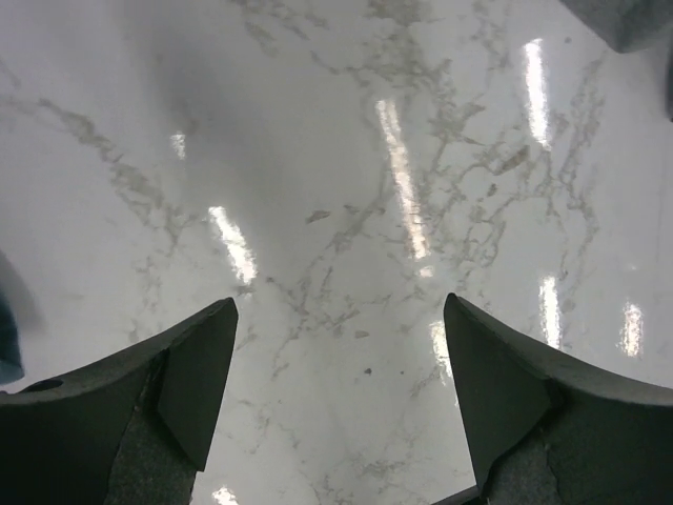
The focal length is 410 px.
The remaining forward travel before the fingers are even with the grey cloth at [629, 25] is 162 mm.
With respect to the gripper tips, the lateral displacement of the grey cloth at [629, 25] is 162 mm right.
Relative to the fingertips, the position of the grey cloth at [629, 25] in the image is higher.
